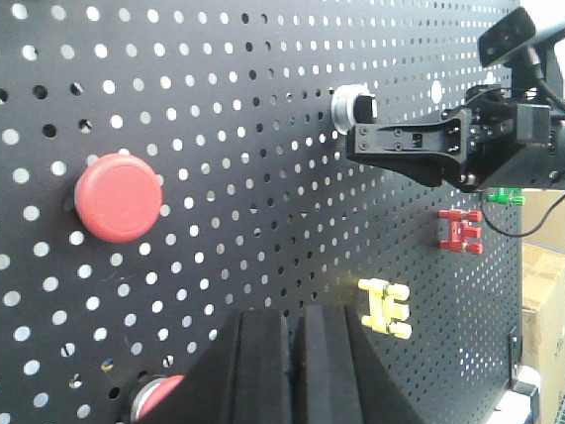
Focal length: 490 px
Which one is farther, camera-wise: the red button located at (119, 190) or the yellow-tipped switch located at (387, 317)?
The yellow-tipped switch.
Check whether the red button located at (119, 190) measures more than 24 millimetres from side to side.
Yes.
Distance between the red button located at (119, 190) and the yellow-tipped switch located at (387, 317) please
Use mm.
239 millimetres.
